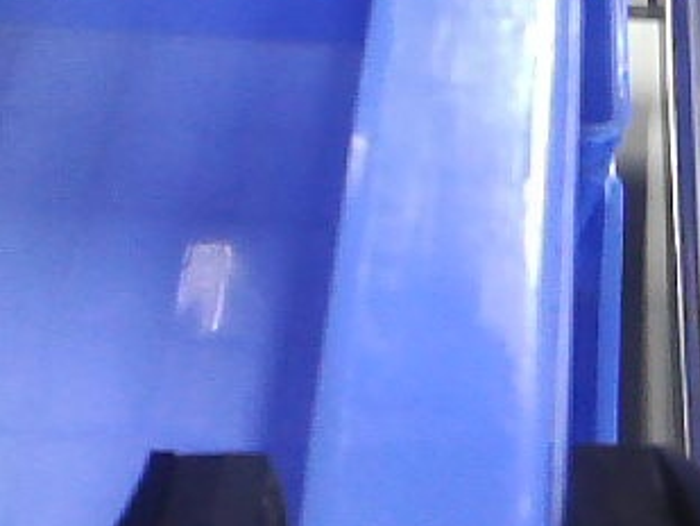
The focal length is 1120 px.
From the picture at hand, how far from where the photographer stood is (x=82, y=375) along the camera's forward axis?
0.28m

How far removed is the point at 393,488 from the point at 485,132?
0.04 m

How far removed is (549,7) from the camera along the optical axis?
0.13m

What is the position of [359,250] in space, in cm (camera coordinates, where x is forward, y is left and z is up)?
(11.6, -0.1, 0.1)

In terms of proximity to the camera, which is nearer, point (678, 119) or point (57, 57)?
point (57, 57)

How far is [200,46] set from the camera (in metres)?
0.32

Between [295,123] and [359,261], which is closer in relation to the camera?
[359,261]

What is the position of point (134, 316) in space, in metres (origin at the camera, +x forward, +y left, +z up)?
(0.289, 0.055, -0.013)

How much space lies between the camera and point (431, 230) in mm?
115

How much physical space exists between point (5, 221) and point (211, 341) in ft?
0.22

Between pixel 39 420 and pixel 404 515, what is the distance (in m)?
0.20

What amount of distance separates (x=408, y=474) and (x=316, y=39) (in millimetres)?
233

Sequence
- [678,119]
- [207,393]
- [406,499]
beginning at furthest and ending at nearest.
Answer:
[678,119] → [207,393] → [406,499]

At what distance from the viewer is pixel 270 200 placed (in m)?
0.30

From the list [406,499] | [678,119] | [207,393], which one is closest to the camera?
[406,499]

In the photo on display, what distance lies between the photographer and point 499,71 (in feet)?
0.38

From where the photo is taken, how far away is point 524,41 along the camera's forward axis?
0.12 meters

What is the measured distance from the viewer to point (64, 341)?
288 mm

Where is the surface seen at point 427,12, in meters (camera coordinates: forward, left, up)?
(0.119, -0.008, 0.027)

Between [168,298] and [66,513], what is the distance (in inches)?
2.28

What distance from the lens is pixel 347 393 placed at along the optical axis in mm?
108

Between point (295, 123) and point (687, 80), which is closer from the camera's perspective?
point (295, 123)
